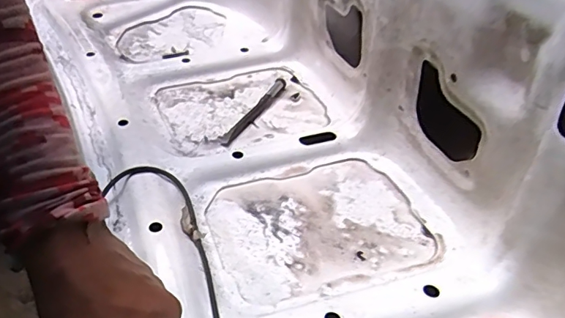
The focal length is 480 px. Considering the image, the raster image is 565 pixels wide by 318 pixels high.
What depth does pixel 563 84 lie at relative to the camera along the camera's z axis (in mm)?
390

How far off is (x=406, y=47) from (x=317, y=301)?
11.42 inches

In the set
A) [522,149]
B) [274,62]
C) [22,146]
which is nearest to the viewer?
[22,146]

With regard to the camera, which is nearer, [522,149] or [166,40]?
[522,149]

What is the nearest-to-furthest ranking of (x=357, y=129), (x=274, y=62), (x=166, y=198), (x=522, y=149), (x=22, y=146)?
(x=22, y=146)
(x=522, y=149)
(x=166, y=198)
(x=357, y=129)
(x=274, y=62)

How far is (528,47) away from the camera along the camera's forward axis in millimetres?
433

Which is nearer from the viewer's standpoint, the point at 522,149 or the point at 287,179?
the point at 522,149

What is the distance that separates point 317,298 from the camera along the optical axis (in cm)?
46.3

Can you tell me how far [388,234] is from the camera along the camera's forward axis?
21.63 inches

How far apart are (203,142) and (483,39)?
345 millimetres

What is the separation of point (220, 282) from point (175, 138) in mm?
257

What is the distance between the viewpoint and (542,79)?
1.354 feet

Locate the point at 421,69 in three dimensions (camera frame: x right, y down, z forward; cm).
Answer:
(14.2, -9.2, 56.0)

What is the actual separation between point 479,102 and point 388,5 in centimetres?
15.2

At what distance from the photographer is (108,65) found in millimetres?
746

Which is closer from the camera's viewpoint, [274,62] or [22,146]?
[22,146]

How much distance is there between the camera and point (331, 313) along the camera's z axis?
17.18 inches

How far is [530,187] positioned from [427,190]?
156mm

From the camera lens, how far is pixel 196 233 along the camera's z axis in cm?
49.3

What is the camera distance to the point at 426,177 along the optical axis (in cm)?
59.9

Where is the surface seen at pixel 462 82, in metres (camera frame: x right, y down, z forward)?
(0.161, -0.068, 0.492)

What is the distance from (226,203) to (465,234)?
10.10 inches

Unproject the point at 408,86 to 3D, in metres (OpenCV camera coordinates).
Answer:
(0.136, -0.079, 0.585)
